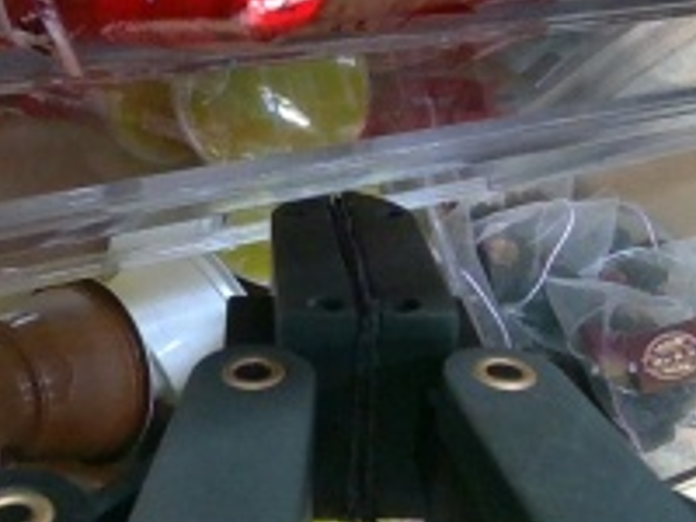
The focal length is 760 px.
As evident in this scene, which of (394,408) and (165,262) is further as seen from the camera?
(165,262)

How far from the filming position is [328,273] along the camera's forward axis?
96 mm

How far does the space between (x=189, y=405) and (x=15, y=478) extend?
0.017 metres

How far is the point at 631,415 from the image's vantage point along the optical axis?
223mm

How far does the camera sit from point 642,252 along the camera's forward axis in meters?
0.258

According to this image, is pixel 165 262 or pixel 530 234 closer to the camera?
pixel 165 262

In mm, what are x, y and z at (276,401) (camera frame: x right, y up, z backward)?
(-7, -14, -74)

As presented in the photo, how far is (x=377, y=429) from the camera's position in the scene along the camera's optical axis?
89mm

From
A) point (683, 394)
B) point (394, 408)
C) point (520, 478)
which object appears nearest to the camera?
point (520, 478)

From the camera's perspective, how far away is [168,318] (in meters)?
0.185

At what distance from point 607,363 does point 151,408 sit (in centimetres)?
12.9

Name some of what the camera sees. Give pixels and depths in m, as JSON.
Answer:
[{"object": "brown capsule", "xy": [53, 374], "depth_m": 0.172}, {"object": "green capsule", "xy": [269, 102], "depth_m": 0.177}]

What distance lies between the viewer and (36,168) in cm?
16.2

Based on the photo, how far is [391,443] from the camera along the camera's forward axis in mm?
90

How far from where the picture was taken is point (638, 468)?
66mm

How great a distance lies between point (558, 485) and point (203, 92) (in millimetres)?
134

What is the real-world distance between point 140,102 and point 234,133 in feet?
0.075

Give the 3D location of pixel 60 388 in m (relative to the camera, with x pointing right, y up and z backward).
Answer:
(-0.068, -0.030, -0.172)
